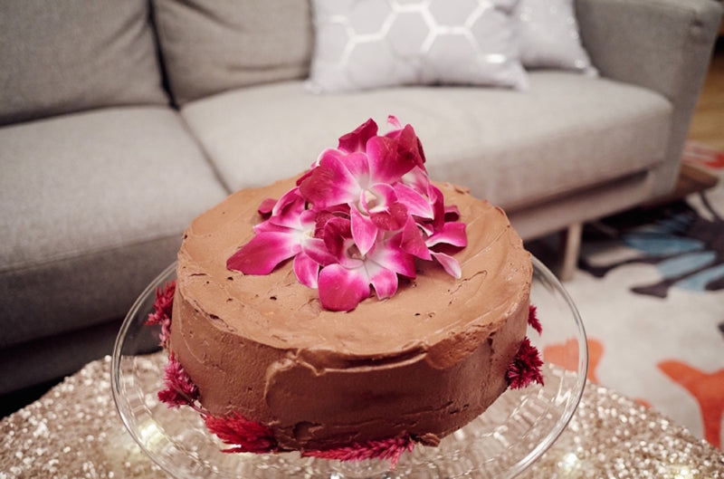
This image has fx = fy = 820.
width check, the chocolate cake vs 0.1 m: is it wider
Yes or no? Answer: Yes.
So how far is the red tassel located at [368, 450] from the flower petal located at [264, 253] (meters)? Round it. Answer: About 0.15 m.
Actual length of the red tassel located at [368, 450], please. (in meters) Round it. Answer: About 0.07 m.
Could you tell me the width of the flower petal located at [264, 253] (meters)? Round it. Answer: About 0.03 m.
